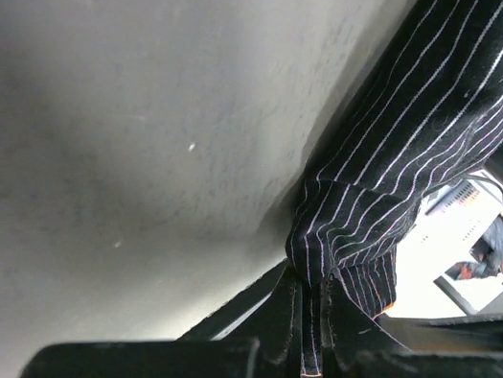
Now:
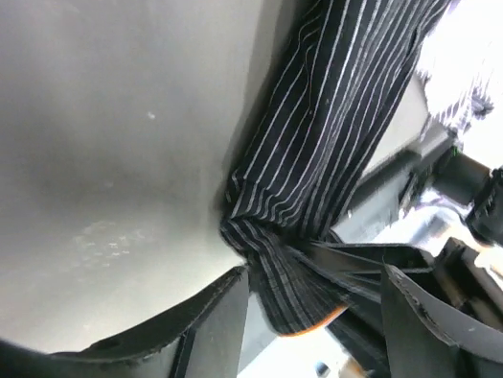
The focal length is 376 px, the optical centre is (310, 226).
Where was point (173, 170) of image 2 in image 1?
[215, 198]
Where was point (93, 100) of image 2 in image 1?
[92, 132]
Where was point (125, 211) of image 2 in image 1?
[141, 259]
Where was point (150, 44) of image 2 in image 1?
[208, 25]
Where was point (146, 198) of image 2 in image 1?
[171, 237]
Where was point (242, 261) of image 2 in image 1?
[276, 262]
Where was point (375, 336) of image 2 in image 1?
out of view
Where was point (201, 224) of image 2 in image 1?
[238, 244]
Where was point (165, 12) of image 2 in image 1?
out of view
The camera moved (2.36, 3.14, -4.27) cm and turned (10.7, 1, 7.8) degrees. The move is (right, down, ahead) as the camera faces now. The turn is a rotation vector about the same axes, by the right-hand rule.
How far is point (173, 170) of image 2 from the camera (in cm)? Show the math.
In image 1: (215, 198)
Lens distortion: small
Corrected for the turn = (215, 198) rotated by (-10.7, -1, -7.8) degrees = (209, 282)
Shift in y = 282 - 170 = 112 px
Pixels from centre = 282 - 226 = 56 px
Depth = (focal length * move down - pixels from centre * move ahead) / shift = (376 * 3.14 - 56 * (-4.27)) / 112 = (1180.64 - (-239.12)) / 112 = 1419.76 / 112 = 12.7 cm
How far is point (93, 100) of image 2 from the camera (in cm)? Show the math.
In image 1: (92, 132)
Lens distortion: small
Corrected for the turn = (92, 132) rotated by (-10.7, -1, -7.8) degrees = (82, 234)
Shift in y = 234 - 100 = 134 px
Pixels from centre = 234 - 226 = 8 px
Depth = (focal length * move down - pixels from centre * move ahead) / shift = (376 * 3.14 - 8 * (-4.27)) / 134 = (1180.64 - (-34.16)) / 134 = 1214.8 / 134 = 9.1 cm
